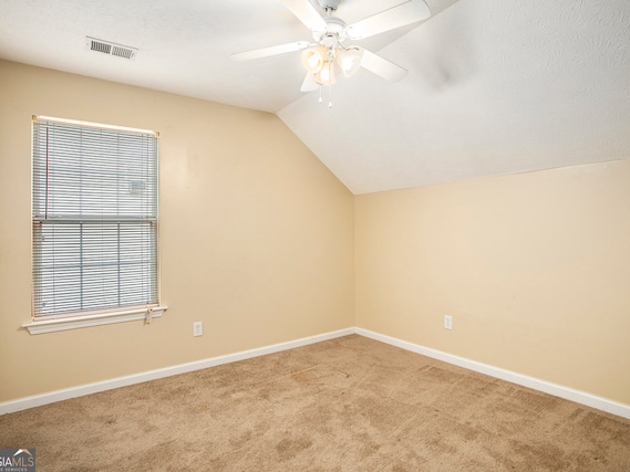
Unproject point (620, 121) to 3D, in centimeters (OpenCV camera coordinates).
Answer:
(176, -66, 212)

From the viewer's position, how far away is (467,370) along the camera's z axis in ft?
10.4

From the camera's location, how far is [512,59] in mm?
2072

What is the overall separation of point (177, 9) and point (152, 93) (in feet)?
4.08

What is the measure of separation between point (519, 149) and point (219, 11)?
2.17m

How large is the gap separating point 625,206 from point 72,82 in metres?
3.88

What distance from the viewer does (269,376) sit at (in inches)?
122

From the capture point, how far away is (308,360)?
11.3 feet

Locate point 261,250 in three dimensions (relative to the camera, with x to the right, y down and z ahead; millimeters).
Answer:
(-518, 142, 3637)

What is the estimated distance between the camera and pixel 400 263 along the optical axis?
12.6 feet

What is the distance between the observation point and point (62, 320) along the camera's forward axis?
2686 millimetres

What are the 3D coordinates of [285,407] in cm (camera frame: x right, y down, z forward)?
(-20, 118, 255)

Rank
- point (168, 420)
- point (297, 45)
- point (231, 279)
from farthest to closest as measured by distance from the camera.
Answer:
point (231, 279) → point (168, 420) → point (297, 45)

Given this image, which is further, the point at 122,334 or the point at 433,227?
the point at 433,227

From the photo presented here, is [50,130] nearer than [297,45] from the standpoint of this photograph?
No

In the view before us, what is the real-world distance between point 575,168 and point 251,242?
105 inches

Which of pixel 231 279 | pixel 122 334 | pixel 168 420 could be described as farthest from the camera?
pixel 231 279

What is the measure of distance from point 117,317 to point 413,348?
267 centimetres

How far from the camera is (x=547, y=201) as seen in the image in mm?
2708

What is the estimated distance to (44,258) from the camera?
266 cm

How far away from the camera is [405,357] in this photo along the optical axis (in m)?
3.50

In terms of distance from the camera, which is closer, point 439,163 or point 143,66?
point 143,66

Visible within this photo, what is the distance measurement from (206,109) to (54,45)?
1.17 meters
